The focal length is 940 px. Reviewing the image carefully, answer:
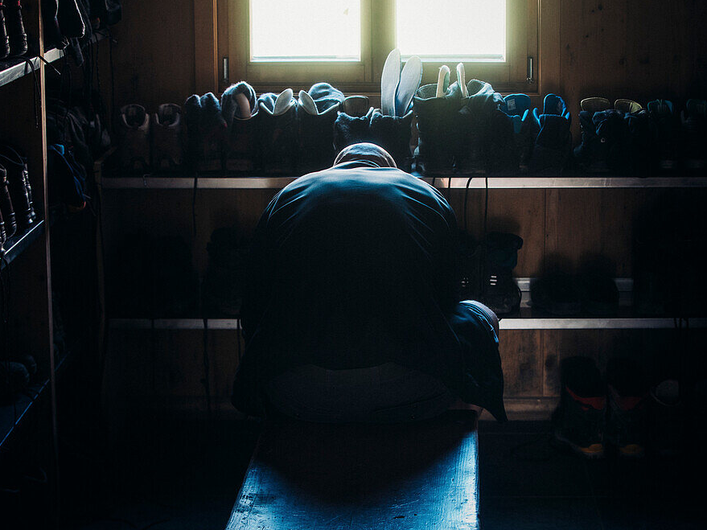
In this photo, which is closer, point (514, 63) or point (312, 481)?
point (312, 481)

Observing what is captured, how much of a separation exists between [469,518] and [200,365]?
2145 mm

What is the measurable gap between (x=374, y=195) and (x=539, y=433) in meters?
1.72

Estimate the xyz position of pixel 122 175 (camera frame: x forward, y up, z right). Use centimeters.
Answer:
(351, 33, -85)

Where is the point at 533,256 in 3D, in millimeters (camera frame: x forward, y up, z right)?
(3865, 37, 743)

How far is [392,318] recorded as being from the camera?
2430 mm

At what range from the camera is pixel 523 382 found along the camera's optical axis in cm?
396

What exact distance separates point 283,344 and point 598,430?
1.64 meters

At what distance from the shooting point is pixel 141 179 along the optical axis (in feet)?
11.5

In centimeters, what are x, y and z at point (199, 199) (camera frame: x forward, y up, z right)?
(389, 27, -63)

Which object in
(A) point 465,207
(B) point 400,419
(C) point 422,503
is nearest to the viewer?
(C) point 422,503

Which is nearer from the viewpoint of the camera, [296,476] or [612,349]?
[296,476]

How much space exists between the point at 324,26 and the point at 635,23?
4.07 ft

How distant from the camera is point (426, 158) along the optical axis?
3.48 meters

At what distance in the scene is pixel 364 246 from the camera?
8.02 ft

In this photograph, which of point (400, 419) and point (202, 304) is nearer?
point (400, 419)

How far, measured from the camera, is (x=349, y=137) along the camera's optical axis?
346cm

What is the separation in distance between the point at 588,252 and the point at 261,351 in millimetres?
1847

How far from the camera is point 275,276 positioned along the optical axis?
8.32 feet

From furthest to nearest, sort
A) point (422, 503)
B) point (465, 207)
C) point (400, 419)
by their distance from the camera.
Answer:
point (465, 207) > point (400, 419) > point (422, 503)

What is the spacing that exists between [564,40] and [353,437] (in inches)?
78.0

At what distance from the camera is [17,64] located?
2.64m

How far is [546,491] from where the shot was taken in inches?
132
